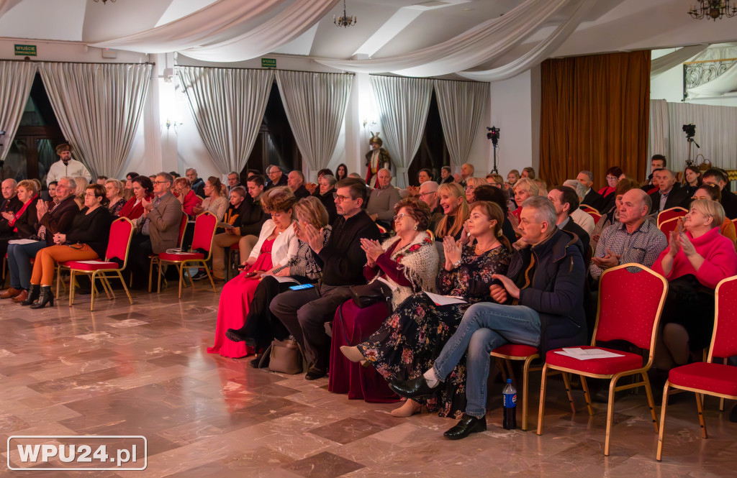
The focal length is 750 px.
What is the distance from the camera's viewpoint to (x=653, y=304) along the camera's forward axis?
3.53 m

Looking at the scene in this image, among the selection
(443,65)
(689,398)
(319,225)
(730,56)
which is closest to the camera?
(689,398)

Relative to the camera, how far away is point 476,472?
10.3ft

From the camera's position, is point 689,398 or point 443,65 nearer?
point 689,398

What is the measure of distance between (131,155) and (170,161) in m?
0.67

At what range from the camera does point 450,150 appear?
16703 millimetres

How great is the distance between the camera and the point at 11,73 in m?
11.7

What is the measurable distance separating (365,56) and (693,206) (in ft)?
37.1

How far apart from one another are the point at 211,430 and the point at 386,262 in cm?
130

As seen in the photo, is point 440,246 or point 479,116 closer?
point 440,246

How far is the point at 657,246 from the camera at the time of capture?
4.43 meters

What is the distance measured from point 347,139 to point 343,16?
291cm

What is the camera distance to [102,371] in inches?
192

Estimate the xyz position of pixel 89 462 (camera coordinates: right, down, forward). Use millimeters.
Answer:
(-1264, 1014, 3381)

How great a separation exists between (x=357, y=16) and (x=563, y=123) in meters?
5.00

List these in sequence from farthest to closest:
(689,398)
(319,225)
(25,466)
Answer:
1. (319,225)
2. (689,398)
3. (25,466)

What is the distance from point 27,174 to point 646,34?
36.1 ft

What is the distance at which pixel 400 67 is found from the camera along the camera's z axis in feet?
40.0

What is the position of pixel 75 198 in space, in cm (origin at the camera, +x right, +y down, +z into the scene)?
(-300, -41, 764)

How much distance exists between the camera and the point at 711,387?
119 inches

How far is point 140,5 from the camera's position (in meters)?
11.6

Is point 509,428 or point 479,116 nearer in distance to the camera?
point 509,428

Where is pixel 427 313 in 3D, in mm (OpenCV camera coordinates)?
(301, 385, 3834)
